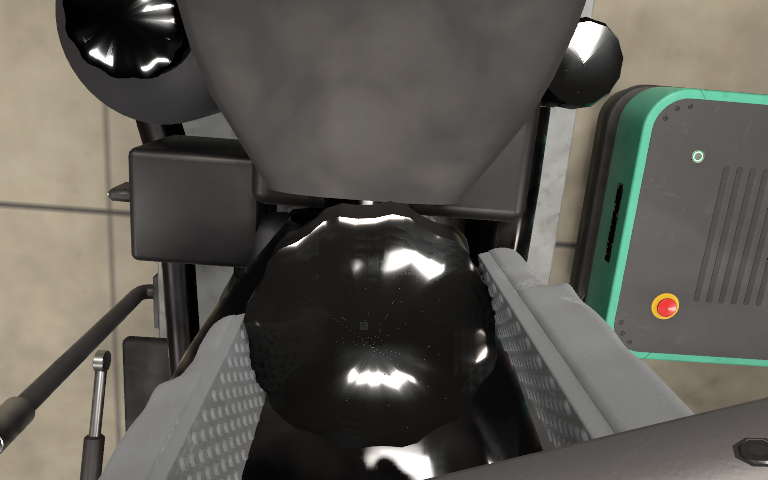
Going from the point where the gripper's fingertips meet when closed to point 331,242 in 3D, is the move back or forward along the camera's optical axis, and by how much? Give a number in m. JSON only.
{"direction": "back", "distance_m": 0.023}

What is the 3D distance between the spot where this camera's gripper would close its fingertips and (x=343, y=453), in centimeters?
12.7

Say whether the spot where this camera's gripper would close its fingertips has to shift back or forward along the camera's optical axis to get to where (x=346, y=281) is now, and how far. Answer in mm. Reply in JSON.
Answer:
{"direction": "back", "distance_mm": 22}

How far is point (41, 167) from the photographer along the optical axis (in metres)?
1.219

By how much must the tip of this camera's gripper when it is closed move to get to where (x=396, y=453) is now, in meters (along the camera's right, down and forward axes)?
(0.010, 0.076, 0.104)

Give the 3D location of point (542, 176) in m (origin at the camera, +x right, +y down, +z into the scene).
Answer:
(0.272, -0.109, 1.054)

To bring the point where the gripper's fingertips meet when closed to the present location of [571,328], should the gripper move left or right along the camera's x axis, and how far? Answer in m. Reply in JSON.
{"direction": "right", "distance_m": 0.040}

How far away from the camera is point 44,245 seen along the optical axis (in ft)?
4.141

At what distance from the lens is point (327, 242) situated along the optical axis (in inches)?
6.35

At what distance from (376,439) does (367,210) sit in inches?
2.61

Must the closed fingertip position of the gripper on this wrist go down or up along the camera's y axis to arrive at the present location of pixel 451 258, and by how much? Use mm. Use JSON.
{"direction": "up", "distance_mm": 19}

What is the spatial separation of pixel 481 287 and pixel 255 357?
66mm

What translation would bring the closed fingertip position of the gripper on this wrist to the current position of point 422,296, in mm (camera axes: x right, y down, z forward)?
(14, -9, -20)

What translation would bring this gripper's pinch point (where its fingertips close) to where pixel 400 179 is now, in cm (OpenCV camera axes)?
(1.2, -5.3, 11.7)

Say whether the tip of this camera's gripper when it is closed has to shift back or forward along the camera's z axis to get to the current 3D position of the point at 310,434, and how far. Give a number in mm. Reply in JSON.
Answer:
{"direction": "forward", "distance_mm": 103}

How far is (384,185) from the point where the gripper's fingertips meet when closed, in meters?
0.127

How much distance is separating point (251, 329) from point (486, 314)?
0.065 m

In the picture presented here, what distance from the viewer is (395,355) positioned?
16.8 centimetres

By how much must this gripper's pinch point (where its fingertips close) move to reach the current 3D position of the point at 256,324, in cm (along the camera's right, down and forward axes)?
(-3.1, -0.1, -1.7)

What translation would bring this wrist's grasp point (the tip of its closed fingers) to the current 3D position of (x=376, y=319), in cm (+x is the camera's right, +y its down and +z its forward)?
(0.2, -0.2, -1.9)
